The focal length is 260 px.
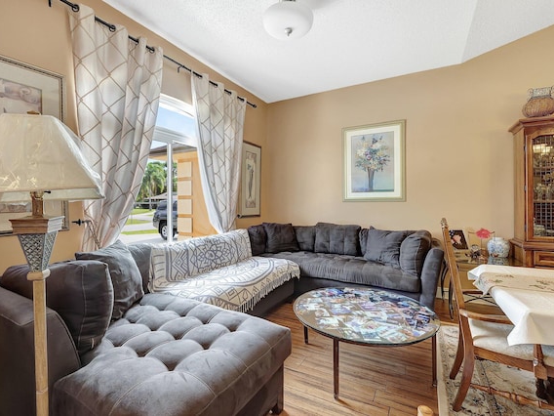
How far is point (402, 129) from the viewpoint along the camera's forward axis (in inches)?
136

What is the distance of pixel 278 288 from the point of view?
281 centimetres

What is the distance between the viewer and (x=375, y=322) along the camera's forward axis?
1.70m

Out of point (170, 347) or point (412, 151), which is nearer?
point (170, 347)

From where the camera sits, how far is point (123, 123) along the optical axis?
2151mm

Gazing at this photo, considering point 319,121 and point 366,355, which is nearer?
point 366,355

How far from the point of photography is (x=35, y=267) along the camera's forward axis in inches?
35.2

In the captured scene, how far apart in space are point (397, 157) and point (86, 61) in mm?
3390

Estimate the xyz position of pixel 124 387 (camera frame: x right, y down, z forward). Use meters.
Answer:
(-0.58, 0.68, 1.01)

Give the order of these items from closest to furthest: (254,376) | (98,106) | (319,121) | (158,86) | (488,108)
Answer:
(254,376) → (98,106) → (158,86) → (488,108) → (319,121)

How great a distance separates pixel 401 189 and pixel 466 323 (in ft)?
7.45

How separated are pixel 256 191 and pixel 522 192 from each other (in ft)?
10.4

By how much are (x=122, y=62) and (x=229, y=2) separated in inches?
39.2

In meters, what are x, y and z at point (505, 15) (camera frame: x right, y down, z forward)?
(2.09, -1.76, 2.41)

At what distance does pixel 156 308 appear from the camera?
69.9 inches

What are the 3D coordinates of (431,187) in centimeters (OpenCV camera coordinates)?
(194, -25, 332)

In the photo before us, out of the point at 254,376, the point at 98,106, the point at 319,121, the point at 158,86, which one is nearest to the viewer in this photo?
the point at 254,376

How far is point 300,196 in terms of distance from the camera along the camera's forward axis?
417 centimetres

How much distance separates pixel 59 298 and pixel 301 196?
3.32 m

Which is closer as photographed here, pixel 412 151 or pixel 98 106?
pixel 98 106

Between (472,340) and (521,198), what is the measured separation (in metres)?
2.07

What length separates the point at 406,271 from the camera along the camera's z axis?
8.87 feet

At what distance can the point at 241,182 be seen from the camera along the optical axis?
383 cm
